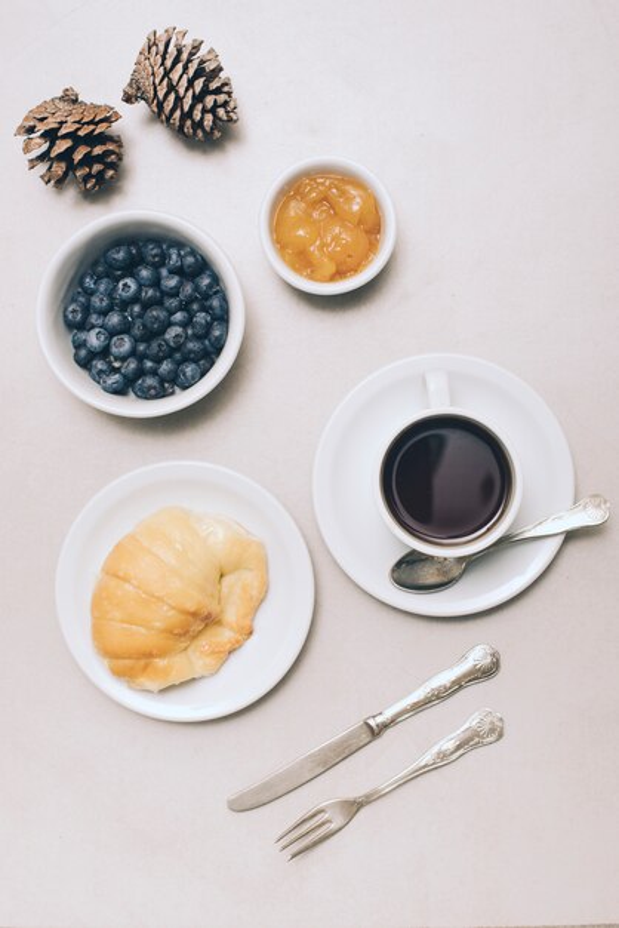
So is the small white bowl at column 70, row 277 further from the camera than 1 m, would you say? (Y/N)
N
Is the white saucer at column 373, row 432 less than 1.5 m away from where the picture was taken? (Y/N)
Y
depth of the silver knife
Measure in m. Round it.
0.73 m
How far off is the silver spoon from whoever took this picture (m)? Round it.
0.71 m
distance from camera to the white plate at column 270, row 615 (m)? Round it.
0.73 m
Can you tell how far the silver fork is from the camera (m)? Round it.
0.74 m
